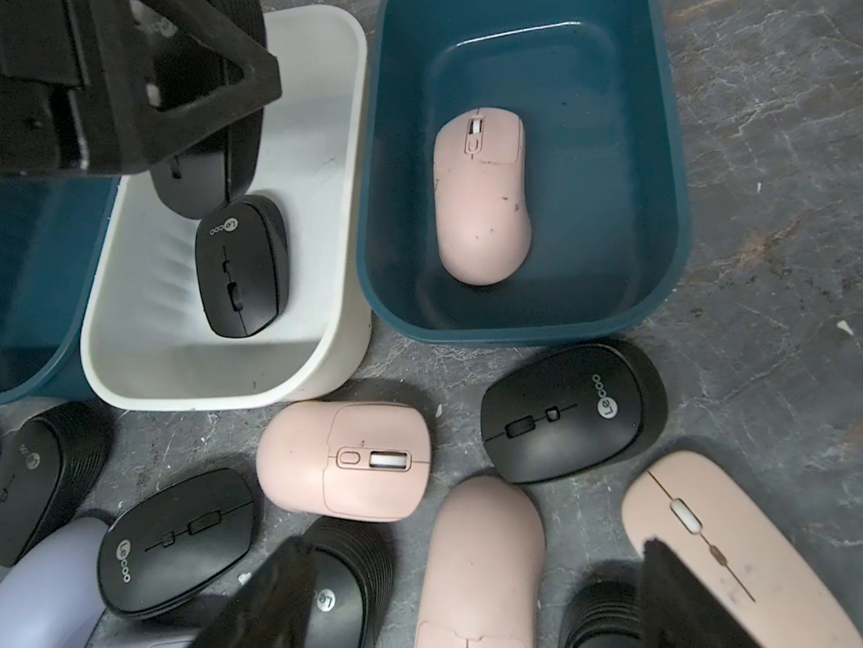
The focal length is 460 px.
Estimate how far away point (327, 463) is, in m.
0.244
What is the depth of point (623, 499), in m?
0.244
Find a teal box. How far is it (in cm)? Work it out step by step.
Pixel: (665, 95)
Edge pixels: (363, 150), (678, 122)
Size in pixels = sqrt((678 - 363)^2 + (150 - 122)^2) = 316 px
Physical size ≈ 16.6 cm
Distance from the camera = focal length * physical size / size in pixels = 460 * 16.6 / 316 = 24.2 cm
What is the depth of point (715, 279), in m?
0.266
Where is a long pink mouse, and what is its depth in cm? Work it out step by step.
Pixel: (476, 570)
Edge pixels: (422, 589), (537, 598)
Size in pixels = sqrt((537 - 422)^2 + (598 - 589)^2) = 115 px
Physical size ≈ 5.5 cm
Distance from the camera = focal length * physical size / size in pixels = 460 * 5.5 / 115 = 22.0 cm
